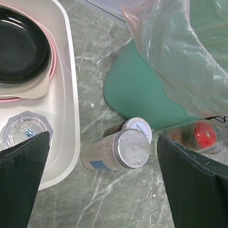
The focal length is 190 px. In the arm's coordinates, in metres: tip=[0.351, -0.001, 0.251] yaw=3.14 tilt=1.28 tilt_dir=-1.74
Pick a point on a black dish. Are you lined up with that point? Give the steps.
Black dish: at (3, 43)
Going straight down, the gripper lands at: (46, 163)
Error right in the picture ~ -0.109 m
Error up in the picture ~ 0.202 m
Picture right, in the arm's axes = (cos(yaw), sin(yaw)) = (cos(3.14), sin(3.14)) = (-1.000, 0.002)
Picture up, in the arm's axes = (-sin(yaw), cos(yaw)) = (-0.002, -1.000)
Move = error right * picture right + error up * picture up = -0.109 * (-1.000, 0.002) + 0.202 * (-0.002, -1.000) = (0.109, -0.202) m
Target = tip + move = (0.351, -0.001) + (0.109, -0.202) = (0.460, -0.203) m
Distance to move = sqrt(0.109**2 + (-0.202)**2) = 0.230 m
Lined up (within 0.02 m)? 0.230 >= 0.02, so no
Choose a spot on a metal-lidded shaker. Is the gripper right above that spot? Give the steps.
Metal-lidded shaker: at (132, 149)
Going straight down, the gripper lands at: (46, 163)
Error right in the picture ~ 0.089 m
Error up in the picture ~ 0.011 m
Picture right, in the arm's axes = (cos(yaw), sin(yaw)) = (cos(3.14), sin(3.14)) = (-1.000, 0.002)
Picture up, in the arm's axes = (-sin(yaw), cos(yaw)) = (-0.002, -1.000)
Move = error right * picture right + error up * picture up = 0.089 * (-1.000, 0.002) + 0.011 * (-0.002, -1.000) = (-0.089, -0.011) m
Target = tip + move = (0.351, -0.001) + (-0.089, -0.011) = (0.262, -0.012) m
Distance to move = sqrt((-0.089)**2 + (-0.011)**2) = 0.090 m
Lined up (within 0.02 m)? 0.090 >= 0.02, so no
